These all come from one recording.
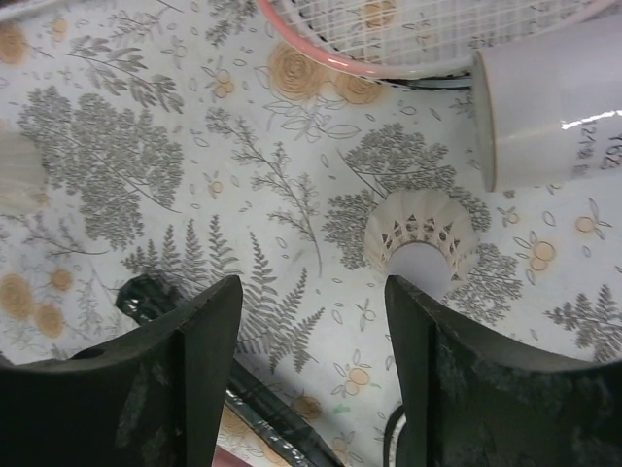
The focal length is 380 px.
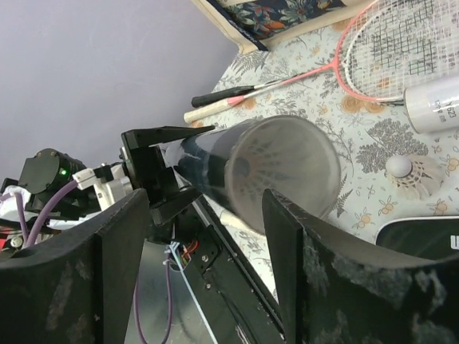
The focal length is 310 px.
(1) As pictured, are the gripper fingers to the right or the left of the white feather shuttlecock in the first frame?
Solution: Right
